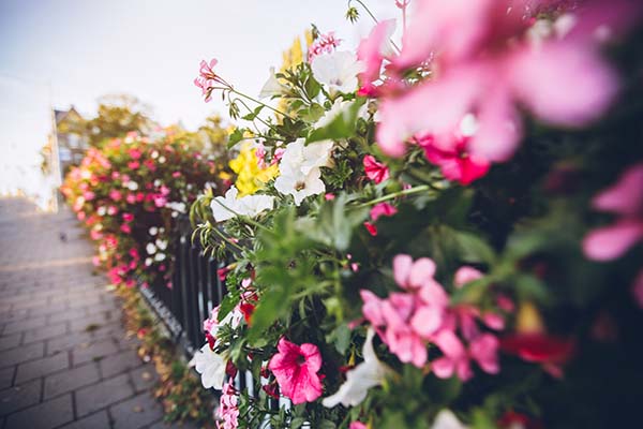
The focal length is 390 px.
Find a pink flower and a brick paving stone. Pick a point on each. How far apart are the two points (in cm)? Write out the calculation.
Pink flower: pixel (454, 159), depth ≈ 31.5 cm
Brick paving stone: pixel (103, 395), depth ≈ 118.5 cm
Offset in the image plane ≈ 96.5 cm
Depth offset = 118.5 - 31.5 = 87.0 cm
Distance = sqrt(offset in the image plane^2 + depth offset^2) = sqrt(96.5^2 + 87.0^2) = 129.9 cm
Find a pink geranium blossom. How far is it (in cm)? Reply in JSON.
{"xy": [408, 310], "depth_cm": 30.8}
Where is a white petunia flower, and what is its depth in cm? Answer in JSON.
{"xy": [360, 378], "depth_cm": 34.5}
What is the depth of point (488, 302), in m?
0.274
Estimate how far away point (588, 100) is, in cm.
22.3
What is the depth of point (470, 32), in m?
0.233
